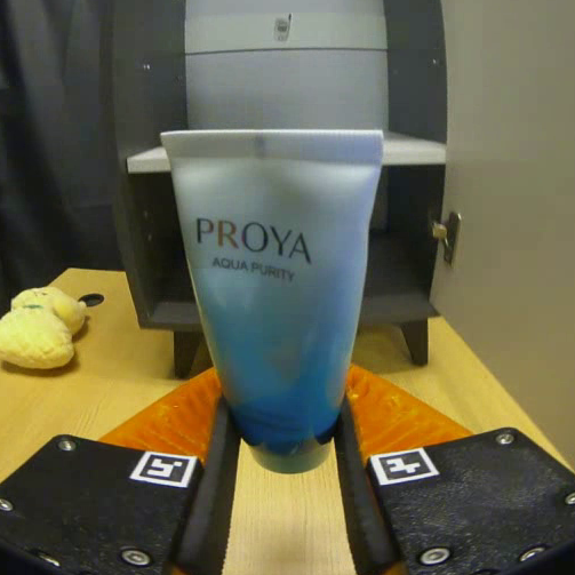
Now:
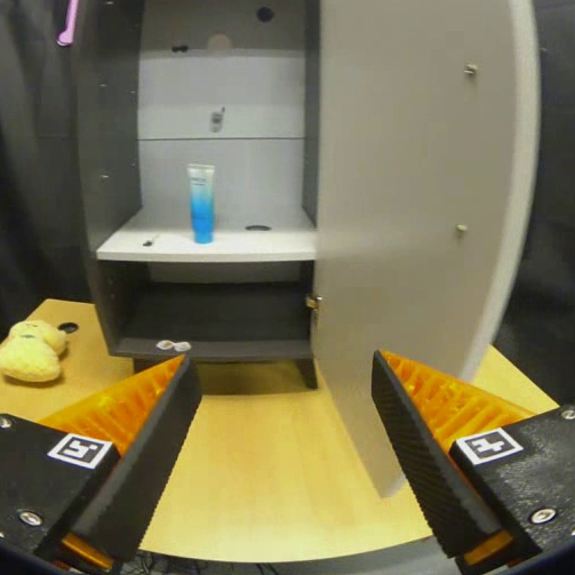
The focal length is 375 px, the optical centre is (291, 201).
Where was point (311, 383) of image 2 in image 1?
[419, 357]
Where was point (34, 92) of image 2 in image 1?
[60, 35]
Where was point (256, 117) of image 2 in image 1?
[329, 25]
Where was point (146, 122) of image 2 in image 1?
[196, 33]
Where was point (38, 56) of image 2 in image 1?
[66, 4]
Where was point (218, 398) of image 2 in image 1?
hidden
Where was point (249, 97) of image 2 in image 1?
[319, 5]
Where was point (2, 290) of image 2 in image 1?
[18, 262]
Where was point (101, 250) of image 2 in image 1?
[134, 161]
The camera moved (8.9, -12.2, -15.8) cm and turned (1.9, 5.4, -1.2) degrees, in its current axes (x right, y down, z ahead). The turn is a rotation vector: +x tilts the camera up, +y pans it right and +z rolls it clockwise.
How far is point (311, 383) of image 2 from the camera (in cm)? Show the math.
Match in image 1: (419, 357)
Lens distortion: too large to triangulate
Depth ≈ 61.5 cm
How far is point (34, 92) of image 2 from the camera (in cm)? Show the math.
Match in image 1: (60, 35)
Lens distortion: too large to triangulate
Depth ≈ 87.3 cm
